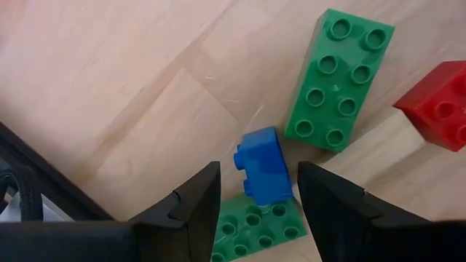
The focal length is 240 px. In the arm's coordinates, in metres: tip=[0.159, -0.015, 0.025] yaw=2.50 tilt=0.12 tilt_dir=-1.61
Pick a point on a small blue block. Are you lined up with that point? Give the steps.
Small blue block: pixel (263, 169)
Going straight down, the gripper lands at: (256, 168)
Offset right in the image ≈ 0.004 m
Offset up in the image ≈ -0.001 m
Image right, in the arm's axes = (cos(yaw), sin(yaw)) = (cos(2.50), sin(2.50)) = (-0.801, 0.598)
Image up, in the arm's axes = (-sin(yaw), cos(yaw)) = (-0.598, -0.801)
Move = offset right × image right + offset up × image up = 0.004 × (-0.801, 0.598) + (-0.001) × (-0.598, -0.801) = (-0.003, 0.003) m
New position = tip + move = (0.159, -0.015) + (-0.003, 0.003) = (0.156, -0.012) m
Distance to move = √((-0.003)² + 0.003²) = 0.004 m
Lined up (within 0.02 m)? 0.004 < 0.02, so yes
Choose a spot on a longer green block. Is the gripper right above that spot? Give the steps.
Longer green block: pixel (341, 80)
Going straight down, the gripper lands at: (256, 168)
Offset right in the image ≈ 0.040 m
Offset up in the image ≈ 0.042 m
Image right, in the arm's axes = (cos(yaw), sin(yaw)) = (cos(2.50), sin(2.50)) = (-0.801, 0.598)
Image up, in the arm's axes = (-sin(yaw), cos(yaw)) = (-0.598, -0.801)
Move = offset right × image right + offset up × image up = 0.040 × (-0.801, 0.598) + 0.042 × (-0.598, -0.801) = (-0.057, -0.010) m
New position = tip + move = (0.159, -0.015) + (-0.057, -0.010) = (0.102, -0.025) m
Distance to move = √((-0.057)² + (-0.010)²) = 0.058 m
Lined up (within 0.02 m)? 0.058 ≥ 0.02, so no
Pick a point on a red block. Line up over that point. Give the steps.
Red block: pixel (440, 105)
Going straight down, the gripper lands at: (256, 168)
Offset right in the image ≈ 0.087 m
Offset up in the image ≈ 0.030 m
Image right, in the arm's axes = (cos(yaw), sin(yaw)) = (cos(2.50), sin(2.50)) = (-0.801, 0.598)
Image up, in the arm's axes = (-sin(yaw), cos(yaw)) = (-0.598, -0.801)
Move = offset right × image right + offset up × image up = 0.087 × (-0.801, 0.598) + 0.030 × (-0.598, -0.801) = (-0.088, 0.028) m
New position = tip + move = (0.159, -0.015) + (-0.088, 0.028) = (0.071, 0.013) m
Distance to move = √((-0.088)² + 0.028²) = 0.092 m
Lined up to begin with (within 0.02 m)? 0.092 ≥ 0.02, so no
